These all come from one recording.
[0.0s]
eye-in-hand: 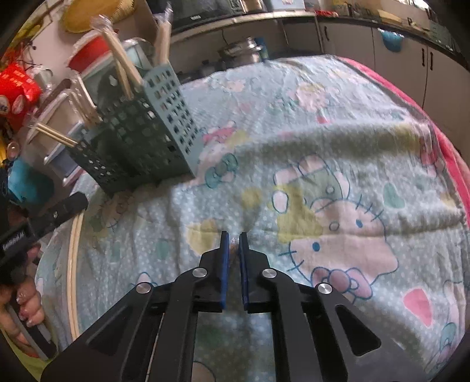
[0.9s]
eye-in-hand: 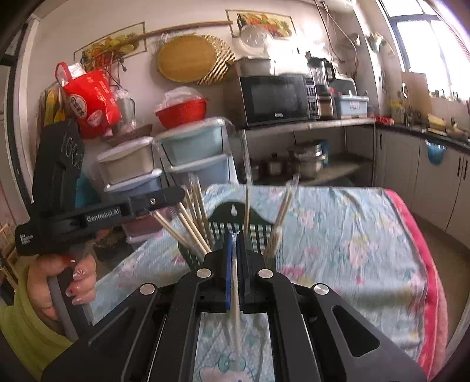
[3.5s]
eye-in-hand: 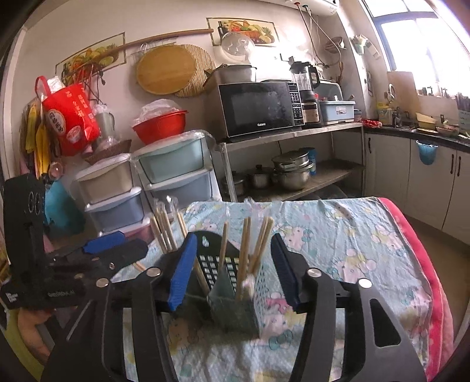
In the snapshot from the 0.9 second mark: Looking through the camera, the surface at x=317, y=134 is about 53.2 in away.
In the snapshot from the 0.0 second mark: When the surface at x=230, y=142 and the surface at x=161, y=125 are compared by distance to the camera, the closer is the surface at x=161, y=125.
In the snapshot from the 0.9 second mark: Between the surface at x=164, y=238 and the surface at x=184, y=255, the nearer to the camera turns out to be the surface at x=184, y=255.
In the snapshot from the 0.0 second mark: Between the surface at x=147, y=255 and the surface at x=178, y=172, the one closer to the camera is the surface at x=147, y=255.
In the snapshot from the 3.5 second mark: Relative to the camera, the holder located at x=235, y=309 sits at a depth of 7.7 in.
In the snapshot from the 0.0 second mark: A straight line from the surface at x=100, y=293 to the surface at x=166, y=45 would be 11.3 in long.
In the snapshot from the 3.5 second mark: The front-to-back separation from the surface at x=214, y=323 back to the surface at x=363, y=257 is 2.3 in.
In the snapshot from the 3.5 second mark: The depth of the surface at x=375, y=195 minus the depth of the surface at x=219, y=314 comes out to 37.3 in.
